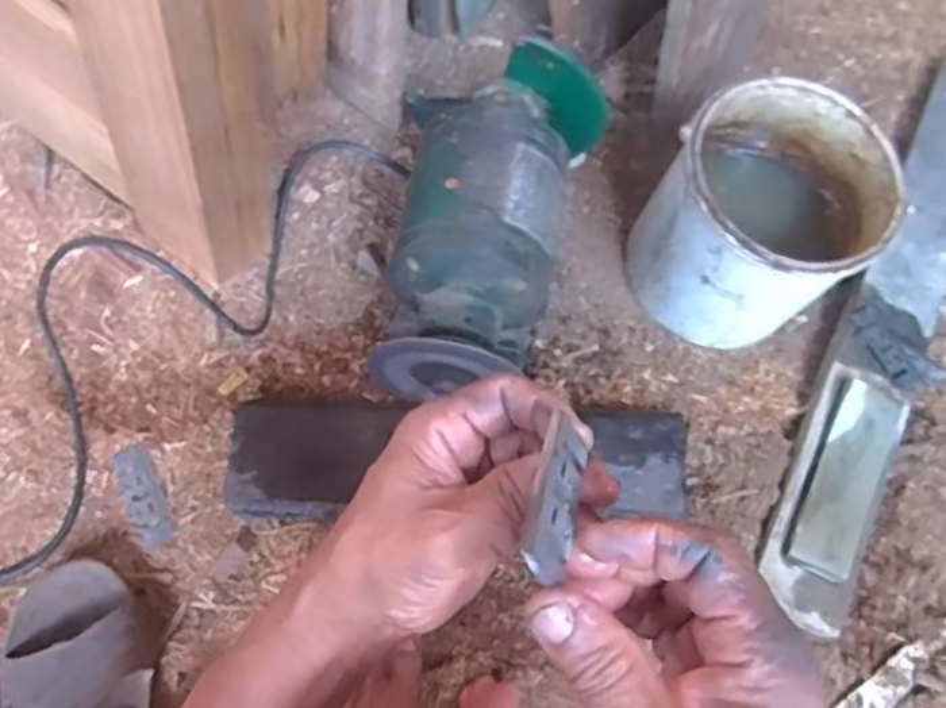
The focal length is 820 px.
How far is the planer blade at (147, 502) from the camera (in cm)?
70.1
